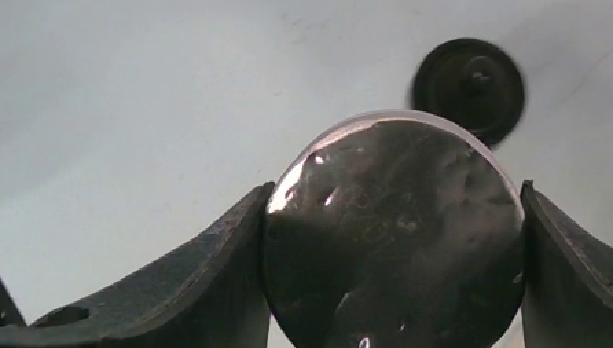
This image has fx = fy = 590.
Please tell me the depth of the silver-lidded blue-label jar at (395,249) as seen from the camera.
11.9 cm.
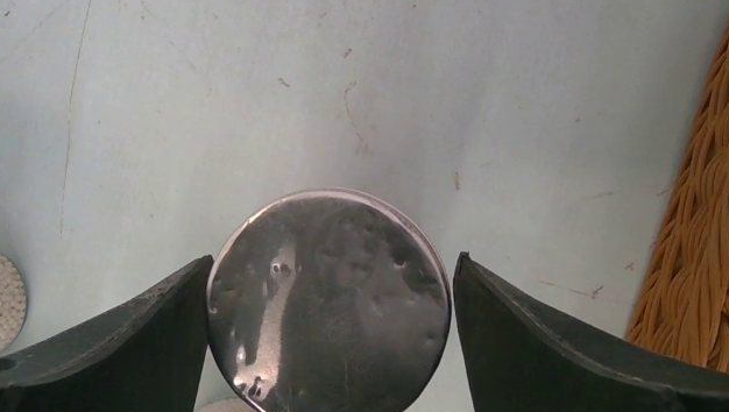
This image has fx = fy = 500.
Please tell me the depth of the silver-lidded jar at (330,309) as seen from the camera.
11.2 cm.
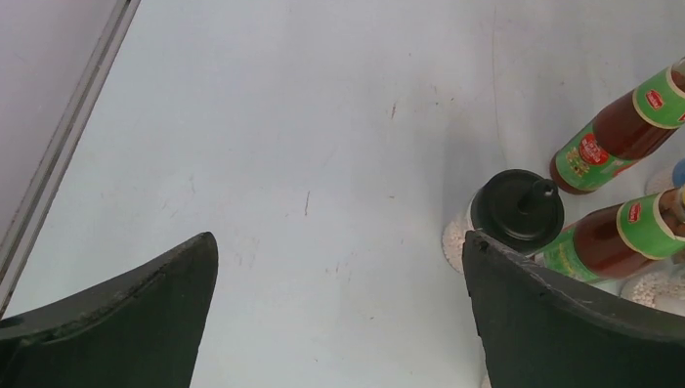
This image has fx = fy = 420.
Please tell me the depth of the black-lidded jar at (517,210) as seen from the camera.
29.4 cm.
